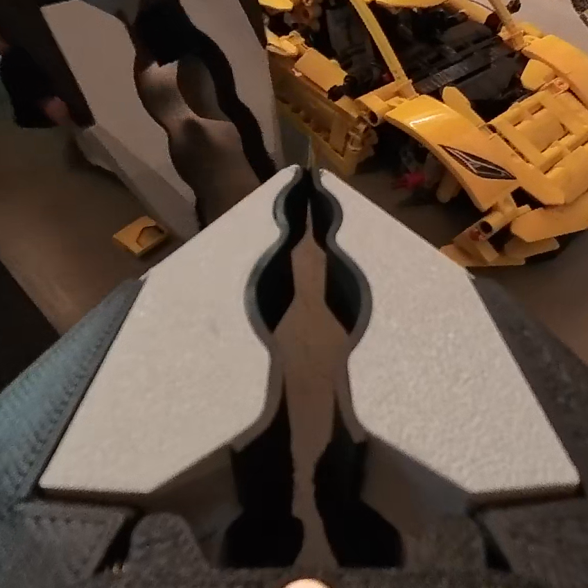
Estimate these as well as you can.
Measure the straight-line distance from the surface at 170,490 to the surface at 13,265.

~177 mm

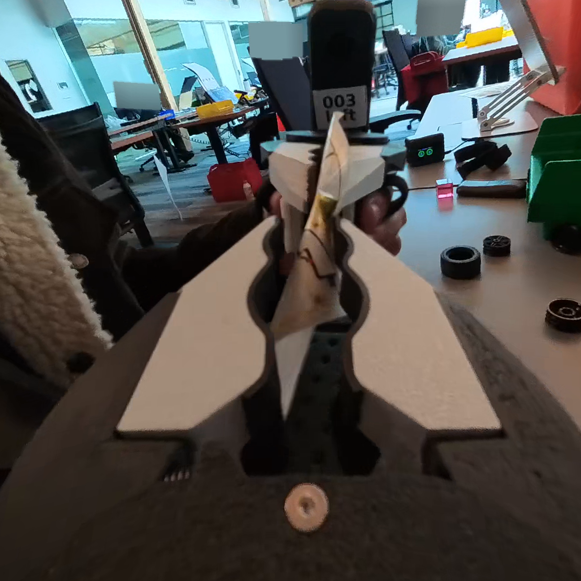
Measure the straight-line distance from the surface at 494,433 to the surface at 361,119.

~249 mm

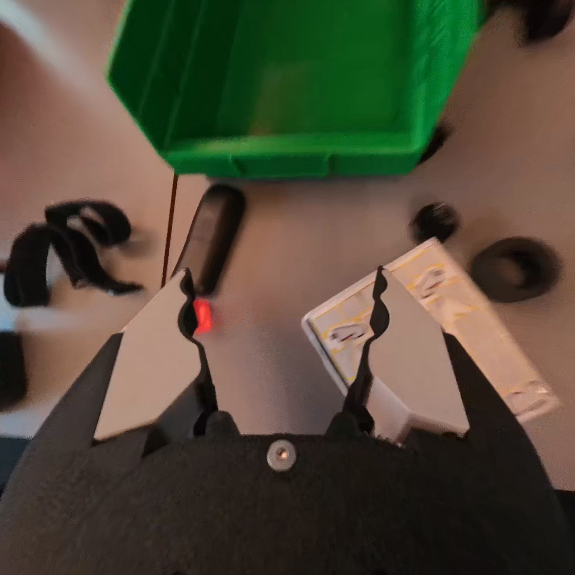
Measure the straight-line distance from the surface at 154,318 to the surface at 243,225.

~158 mm

